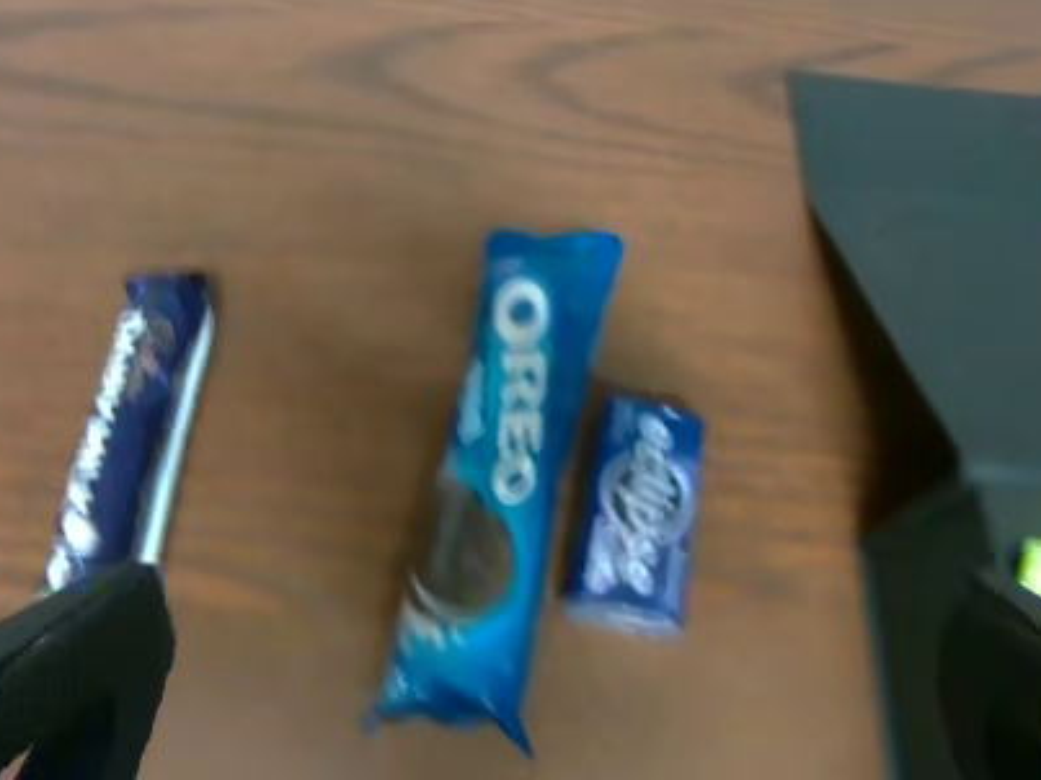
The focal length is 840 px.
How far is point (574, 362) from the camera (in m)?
0.307
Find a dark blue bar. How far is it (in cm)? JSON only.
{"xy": [127, 432], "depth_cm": 28.4}
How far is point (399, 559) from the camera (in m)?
0.298
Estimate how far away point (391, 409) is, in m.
0.324
